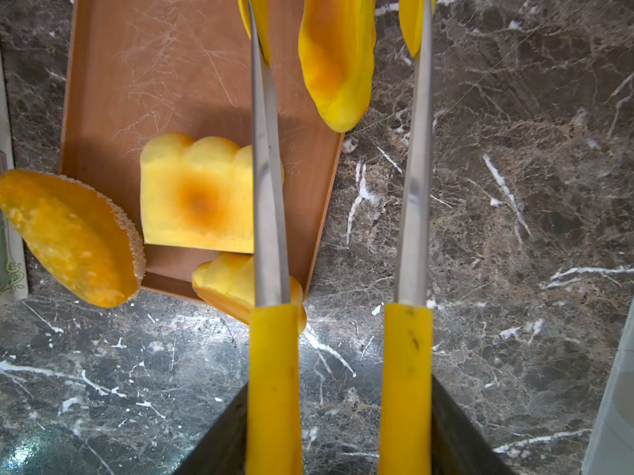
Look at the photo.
In this picture, how far from the camera is pixel [79, 183]? Answer: 9.0 inches or so.
Is pixel [365, 62] more in the foreground than pixel [190, 297]? Answer: yes
depth of pixel [377, 125] Answer: Maybe 9.1 inches.
How far are pixel [369, 380] and pixel [530, 40] from each other? Answer: It's about 12.9 inches.
How far is pixel [377, 125] to pixel [365, 62]? Answer: Somewhere around 2.4 inches.
Depth of pixel [369, 380] from the viewer? Answer: That's 10.5 inches.
Estimate the camera's range to pixel [470, 234]. Answer: About 9.4 inches from the camera.
Tell me the distance from the camera to pixel [530, 40]. Answer: Looks like 8.3 inches.
